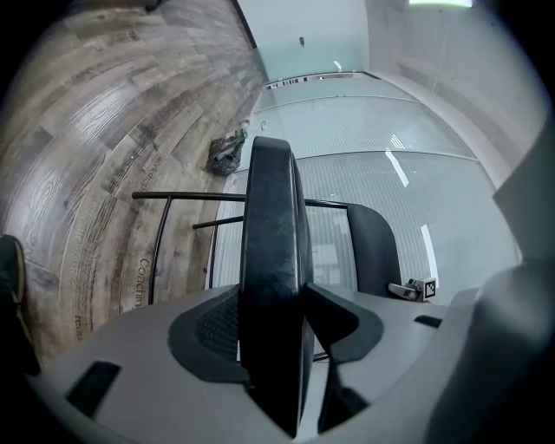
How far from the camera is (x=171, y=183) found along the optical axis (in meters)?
0.494

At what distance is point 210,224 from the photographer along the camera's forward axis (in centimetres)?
61.8

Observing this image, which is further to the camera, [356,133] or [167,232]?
[356,133]

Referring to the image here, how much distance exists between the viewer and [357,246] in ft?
1.214

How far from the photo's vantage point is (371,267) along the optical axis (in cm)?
34.8

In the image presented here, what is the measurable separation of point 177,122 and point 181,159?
0.704 feet

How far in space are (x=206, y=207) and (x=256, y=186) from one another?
0.724m

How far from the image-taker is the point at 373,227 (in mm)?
386

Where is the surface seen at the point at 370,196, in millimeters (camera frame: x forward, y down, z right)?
(649, -151, 524)

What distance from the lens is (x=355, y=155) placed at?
76.1cm

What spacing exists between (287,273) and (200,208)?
2.407 feet

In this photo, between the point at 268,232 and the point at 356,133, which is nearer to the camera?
the point at 268,232

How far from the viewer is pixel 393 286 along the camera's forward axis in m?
0.309

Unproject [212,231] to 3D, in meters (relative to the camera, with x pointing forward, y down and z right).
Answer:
(0.747, 0.056, -0.402)

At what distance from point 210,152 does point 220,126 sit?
0.330 metres

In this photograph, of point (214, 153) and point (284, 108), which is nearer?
point (214, 153)

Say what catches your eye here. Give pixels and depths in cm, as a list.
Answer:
- dark bag [227,152]: 78.5 cm

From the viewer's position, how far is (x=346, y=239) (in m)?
0.621
